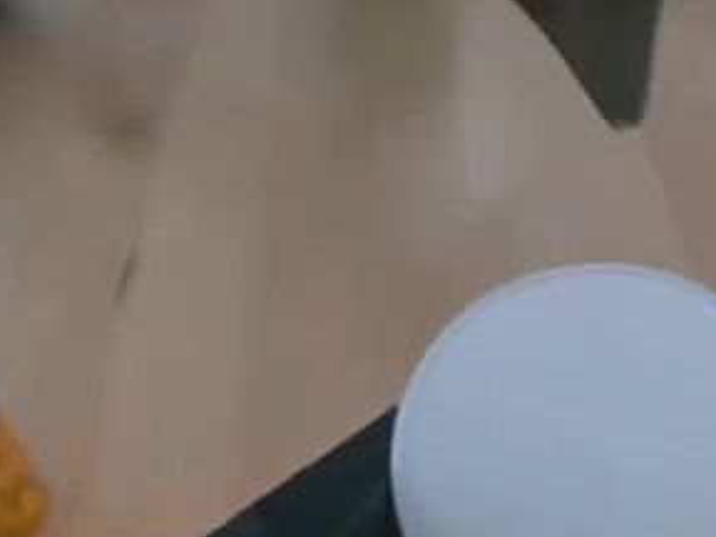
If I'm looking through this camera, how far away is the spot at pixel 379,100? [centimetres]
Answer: About 41.6 cm
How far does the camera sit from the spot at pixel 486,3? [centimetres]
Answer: About 47.7 cm
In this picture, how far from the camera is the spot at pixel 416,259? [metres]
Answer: About 0.347 m
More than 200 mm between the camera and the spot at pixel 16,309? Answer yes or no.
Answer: Yes
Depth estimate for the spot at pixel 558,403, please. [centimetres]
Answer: About 8.0 cm
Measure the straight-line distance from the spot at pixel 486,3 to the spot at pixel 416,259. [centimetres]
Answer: About 20.5 cm
